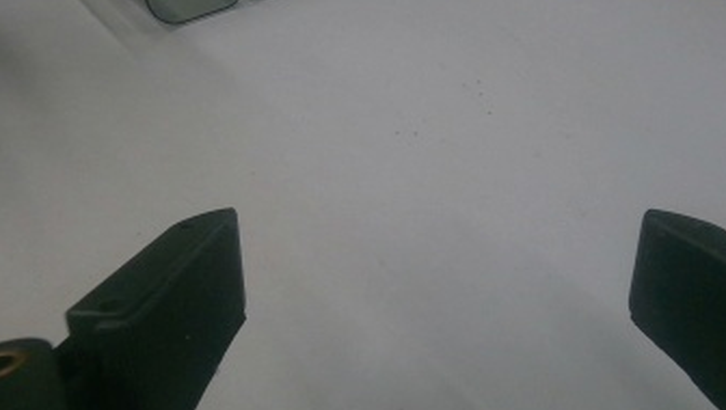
Input: From where this photo was taken, how far away is the surface at (701, 231)? I need it in cm.
Output: 8.0
Input: Please compute the straight-line distance between the surface at (424, 283) and the surface at (465, 275). I need it in cm.
Output: 1.5
Input: is the surface at (627, 324) closer than 10 cm to the camera
Return a boolean.
Output: false
Input: What's the spatial distance between the surface at (701, 231) and the surface at (627, 324)? I need it in cm.
Output: 8.3
Input: Guess how far the surface at (465, 275) is from the lens. I need it in cm.
Output: 16.5
Input: Which is at less depth: the surface at (14, 67) or the surface at (424, 283)?
Output: surface at (424, 283)
